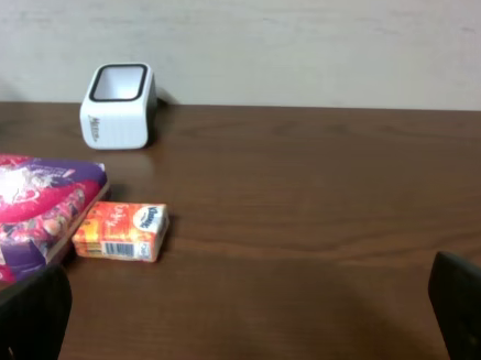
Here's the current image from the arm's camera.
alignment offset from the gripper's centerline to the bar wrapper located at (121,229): 10.5 centimetres to the left / 11.0 centimetres down.
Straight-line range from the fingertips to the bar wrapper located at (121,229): 23.6 centimetres.
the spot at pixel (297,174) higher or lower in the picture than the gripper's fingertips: Higher.
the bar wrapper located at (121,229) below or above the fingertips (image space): Above.
